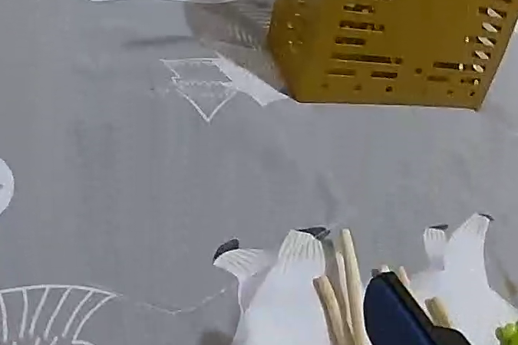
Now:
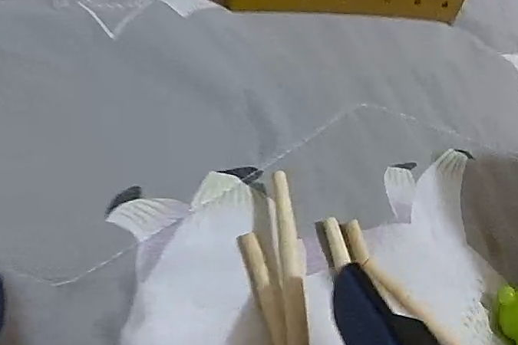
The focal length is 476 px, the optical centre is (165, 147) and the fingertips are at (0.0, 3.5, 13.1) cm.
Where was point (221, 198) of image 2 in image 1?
[300, 251]
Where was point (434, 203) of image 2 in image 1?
[463, 255]
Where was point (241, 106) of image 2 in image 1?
[310, 179]
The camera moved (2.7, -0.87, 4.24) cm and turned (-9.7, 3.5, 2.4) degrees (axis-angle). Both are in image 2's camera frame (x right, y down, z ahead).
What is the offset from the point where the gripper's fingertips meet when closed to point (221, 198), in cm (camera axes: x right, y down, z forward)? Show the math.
Same point in image 1: (300, 251)
Lens distortion: too large to triangulate
Depth: about 15.6 cm
Right of the camera = (x - centre x) * depth / focal length = (221 - 165) * 15.6 / 476 = 1.8 cm
Down from the camera = (y - centre y) * depth / focal length = (198 - 147) * 15.6 / 476 = 1.7 cm
From the fingertips = (right, down, depth) - fingertips = (1.8, 1.7, 15.6) - (0.0, 3.5, 13.1) = (1.8, -1.8, 2.5) cm
Between the fingers? no
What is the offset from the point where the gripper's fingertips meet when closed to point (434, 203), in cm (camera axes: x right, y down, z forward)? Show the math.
Same point in image 1: (463, 255)
Lens distortion: too large to triangulate
Depth: about 15.9 cm
Right of the camera: about 10.2 cm
Down from the camera: about 2.1 cm
From the fingertips = (right, down, depth) - fingertips = (10.2, 2.1, 15.9) - (0.0, 3.5, 13.1) = (10.2, -1.4, 2.8) cm
Between the fingers? no
